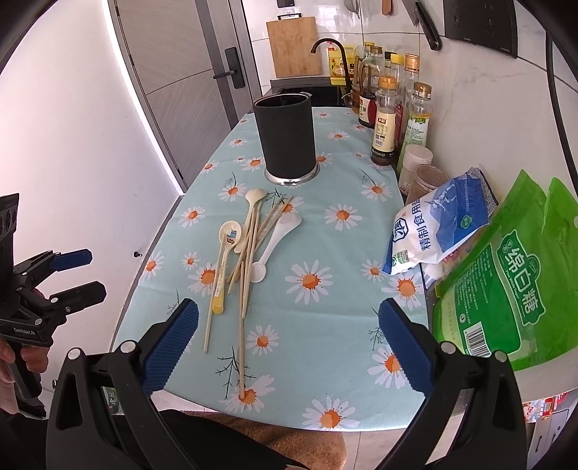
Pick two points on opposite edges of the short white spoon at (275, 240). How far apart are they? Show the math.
True size: about 12.9 cm
Edges: (251, 278), (295, 211)
Size in pixels = sqrt((295 - 251)^2 + (278 - 211)^2) = 80 px
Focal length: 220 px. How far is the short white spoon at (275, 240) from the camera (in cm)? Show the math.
Distance = focal length * true size / size in pixels = 220 * 12.9 / 80 = 35.5 cm
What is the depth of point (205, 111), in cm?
124.6
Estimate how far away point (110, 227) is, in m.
1.144
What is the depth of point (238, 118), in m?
1.275
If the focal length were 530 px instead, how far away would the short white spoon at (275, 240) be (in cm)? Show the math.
Distance = focal length * true size / size in pixels = 530 * 12.9 / 80 = 85.5 cm
